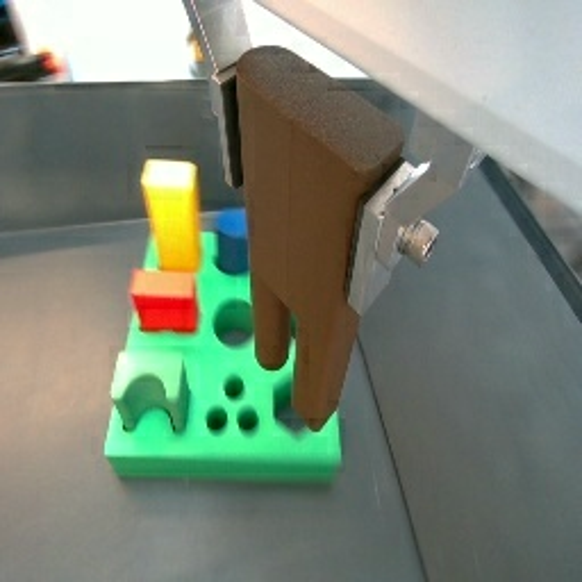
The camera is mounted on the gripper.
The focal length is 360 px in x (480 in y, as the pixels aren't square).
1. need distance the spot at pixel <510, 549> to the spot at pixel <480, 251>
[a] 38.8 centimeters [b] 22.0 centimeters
[b] 22.0 centimeters
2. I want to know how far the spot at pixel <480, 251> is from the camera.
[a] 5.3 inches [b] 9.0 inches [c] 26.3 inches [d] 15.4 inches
[d] 15.4 inches
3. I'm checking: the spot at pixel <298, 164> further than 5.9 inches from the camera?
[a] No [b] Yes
[a] No
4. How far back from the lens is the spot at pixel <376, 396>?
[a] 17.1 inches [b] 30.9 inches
[a] 17.1 inches
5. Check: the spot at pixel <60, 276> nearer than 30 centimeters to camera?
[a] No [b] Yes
[a] No
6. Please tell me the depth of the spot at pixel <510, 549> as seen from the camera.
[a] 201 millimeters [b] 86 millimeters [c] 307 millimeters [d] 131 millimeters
[c] 307 millimeters
